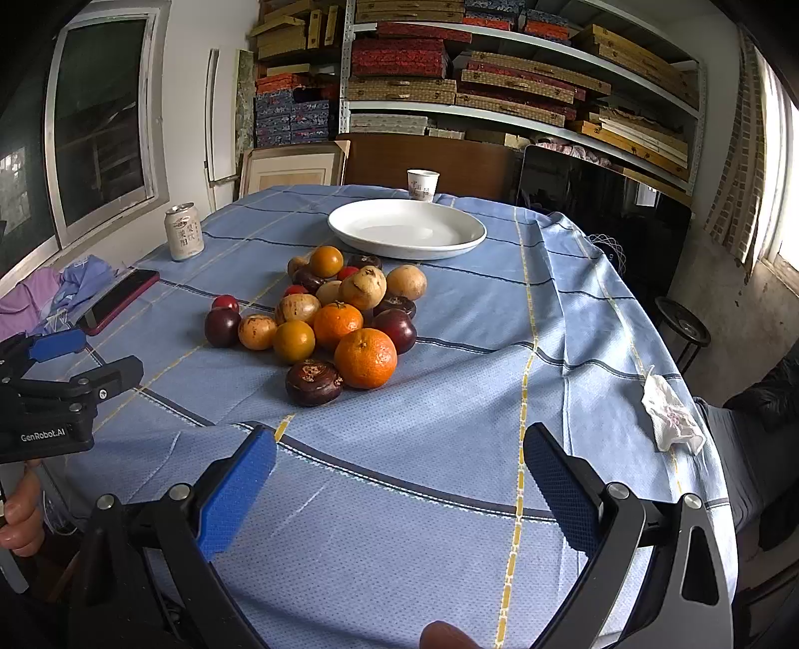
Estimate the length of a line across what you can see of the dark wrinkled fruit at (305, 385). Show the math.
Actual span ≈ 4.0 cm
Opposite edges: (287, 393), (337, 372)
Apparent span = sqrt((337 - 287)^2 + (393 - 372)^2) = 54 px
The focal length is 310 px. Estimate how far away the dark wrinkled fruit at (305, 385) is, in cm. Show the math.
Depth = focal length * actual span / apparent span = 310 * 4.0 / 54 = 23.0 cm
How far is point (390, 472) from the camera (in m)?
0.177
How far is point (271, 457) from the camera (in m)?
0.101
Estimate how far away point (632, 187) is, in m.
1.019
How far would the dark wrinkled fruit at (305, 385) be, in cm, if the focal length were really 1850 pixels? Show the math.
Depth = focal length * actual span / apparent span = 1850 * 4.0 / 54 = 137.0 cm
